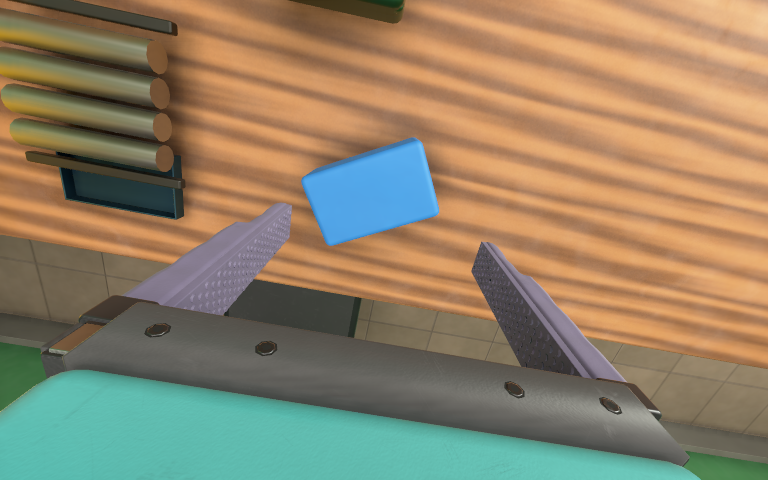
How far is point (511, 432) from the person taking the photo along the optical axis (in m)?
0.062

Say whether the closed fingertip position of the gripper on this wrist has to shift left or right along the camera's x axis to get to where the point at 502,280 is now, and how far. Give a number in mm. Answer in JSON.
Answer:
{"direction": "right", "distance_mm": 64}

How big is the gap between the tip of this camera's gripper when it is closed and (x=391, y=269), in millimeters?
308

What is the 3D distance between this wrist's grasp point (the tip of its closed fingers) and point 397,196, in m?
0.185

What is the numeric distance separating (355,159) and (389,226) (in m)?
0.095

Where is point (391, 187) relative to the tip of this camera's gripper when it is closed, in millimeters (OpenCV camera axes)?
(9, -65, 172)

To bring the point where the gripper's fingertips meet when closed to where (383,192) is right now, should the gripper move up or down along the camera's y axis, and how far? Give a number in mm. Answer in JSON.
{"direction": "up", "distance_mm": 59}

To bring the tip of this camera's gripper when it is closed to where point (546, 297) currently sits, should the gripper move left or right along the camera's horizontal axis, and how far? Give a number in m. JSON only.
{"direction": "right", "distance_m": 0.077}

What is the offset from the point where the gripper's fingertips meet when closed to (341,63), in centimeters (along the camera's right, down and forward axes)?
(-5.7, -23.3, 19.3)

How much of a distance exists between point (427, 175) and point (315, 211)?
150mm

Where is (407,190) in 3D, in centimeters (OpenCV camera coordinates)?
(3.0, -6.2, 38.1)

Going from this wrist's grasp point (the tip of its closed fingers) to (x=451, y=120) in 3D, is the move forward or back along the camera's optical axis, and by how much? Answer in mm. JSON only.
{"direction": "forward", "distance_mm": 216}

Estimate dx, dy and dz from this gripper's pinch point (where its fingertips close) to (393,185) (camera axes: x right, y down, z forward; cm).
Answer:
(1.1, -6.8, 17.1)

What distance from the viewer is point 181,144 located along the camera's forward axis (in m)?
0.444

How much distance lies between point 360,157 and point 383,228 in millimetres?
95

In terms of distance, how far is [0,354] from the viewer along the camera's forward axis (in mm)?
1346

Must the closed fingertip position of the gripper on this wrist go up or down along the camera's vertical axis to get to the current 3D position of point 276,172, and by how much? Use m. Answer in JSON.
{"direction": "up", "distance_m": 0.101}

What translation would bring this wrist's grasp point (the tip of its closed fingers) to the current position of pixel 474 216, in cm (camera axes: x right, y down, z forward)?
(14.1, -3.6, 26.6)

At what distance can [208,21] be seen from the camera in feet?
1.270

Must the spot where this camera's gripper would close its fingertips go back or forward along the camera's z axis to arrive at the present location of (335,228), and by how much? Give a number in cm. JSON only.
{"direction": "forward", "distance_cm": 19.3}
